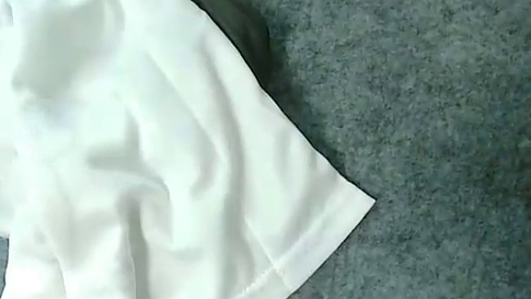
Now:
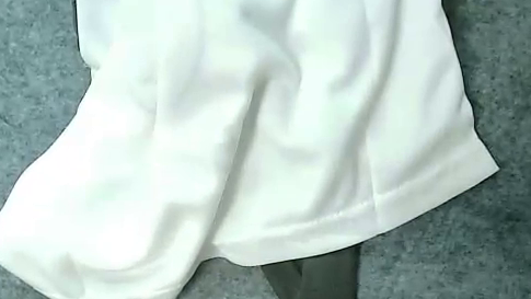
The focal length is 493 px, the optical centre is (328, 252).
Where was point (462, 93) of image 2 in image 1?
[312, 151]
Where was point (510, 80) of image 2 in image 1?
[357, 123]
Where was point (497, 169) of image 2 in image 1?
[374, 201]
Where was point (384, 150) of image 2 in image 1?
[264, 222]
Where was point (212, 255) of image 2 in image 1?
out of view
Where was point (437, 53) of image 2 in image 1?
[273, 126]
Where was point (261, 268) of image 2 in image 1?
out of view
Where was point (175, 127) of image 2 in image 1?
[76, 268]
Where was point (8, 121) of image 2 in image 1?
out of view
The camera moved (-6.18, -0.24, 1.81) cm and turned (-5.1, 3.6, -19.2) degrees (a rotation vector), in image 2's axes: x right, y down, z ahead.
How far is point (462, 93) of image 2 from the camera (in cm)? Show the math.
In image 1: (312, 151)
Lens distortion: small
Without the rotation = (312, 151) rotated by (5.1, -3.6, 19.2) degrees = (323, 100)
Disparity in x = 323 - 462 = -139 px
Pixels from centre = 323 - 328 = -5 px
Depth = (focal length * move right - pixels from centre * move ahead) / disparity = (493 * (-6.18) - (-5) * 1.81) / (-139) = (-3046.74 - (-9.05)) / (-139) = -3037.69 / (-139) = 21.9 cm
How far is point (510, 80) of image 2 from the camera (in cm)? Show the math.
In image 1: (357, 123)
Lens distortion: small
Without the rotation = (357, 123) rotated by (5.1, -3.6, 19.2) degrees = (376, 88)
Disparity in x = 376 - 510 = -134 px
Pixels from centre = 376 - 328 = 48 px
Depth = (focal length * move right - pixels from centre * move ahead) / disparity = (493 * (-6.18) - 48 * 1.81) / (-134) = (-3046.74 - 86.88) / (-134) = -3133.62 / (-134) = 23.4 cm
